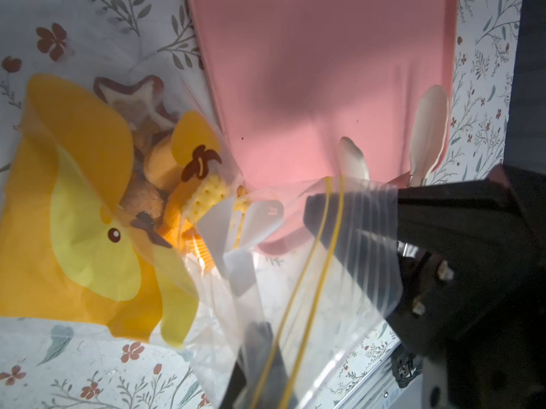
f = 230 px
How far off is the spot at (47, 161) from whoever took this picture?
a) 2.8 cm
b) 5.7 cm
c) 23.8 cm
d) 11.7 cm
d
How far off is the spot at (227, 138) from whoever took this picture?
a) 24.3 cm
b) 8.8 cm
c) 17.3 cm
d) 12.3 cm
c
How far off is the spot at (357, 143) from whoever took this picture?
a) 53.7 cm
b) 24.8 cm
b
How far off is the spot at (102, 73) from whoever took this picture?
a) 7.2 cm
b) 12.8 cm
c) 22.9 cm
b
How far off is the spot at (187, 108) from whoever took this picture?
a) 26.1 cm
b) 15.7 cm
b
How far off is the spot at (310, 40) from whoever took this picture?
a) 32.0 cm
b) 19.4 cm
b
